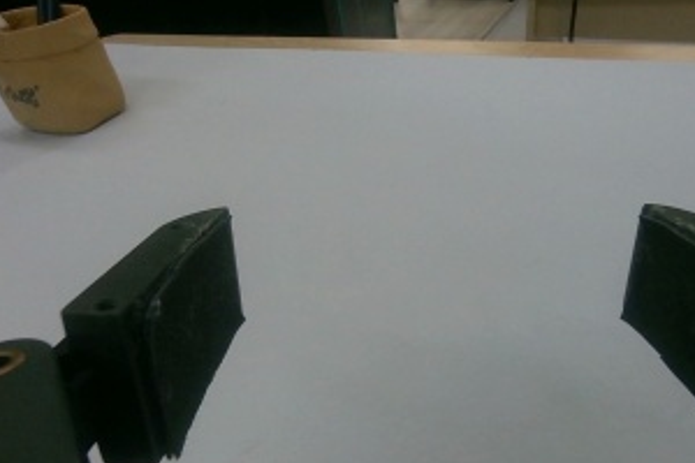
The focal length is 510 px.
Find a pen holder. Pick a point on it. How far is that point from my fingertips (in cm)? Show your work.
Where the fingertips would meet: pixel (437, 279), depth ≈ 11.2 cm
Pen holder: pixel (56, 79), depth ≈ 35.4 cm
Forward = object depth − fingertip depth = 35.4 − 11.2 = 24.2 cm
Right of the fingertips ≈ -25.1 cm
Down from the fingertips ≈ -12.7 cm
Distance = √(forward² + right² + down²) = √(24.2² + (-25.1)² + (-12.7)²) = 37.1 cm
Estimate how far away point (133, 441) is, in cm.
7.2
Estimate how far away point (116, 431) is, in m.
0.07
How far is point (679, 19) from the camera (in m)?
1.35
